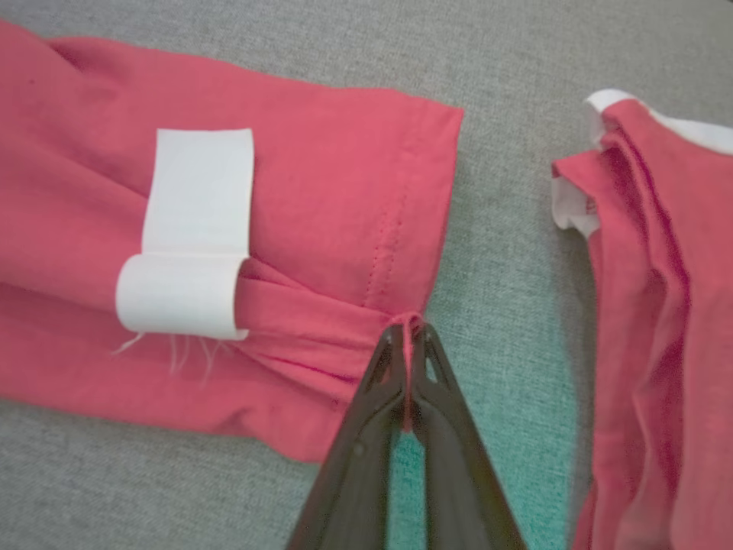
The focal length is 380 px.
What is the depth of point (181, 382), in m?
0.101
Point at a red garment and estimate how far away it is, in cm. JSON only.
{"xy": [41, 113], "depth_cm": 10.2}
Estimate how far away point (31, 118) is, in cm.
10.1
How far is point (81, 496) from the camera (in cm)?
10.0
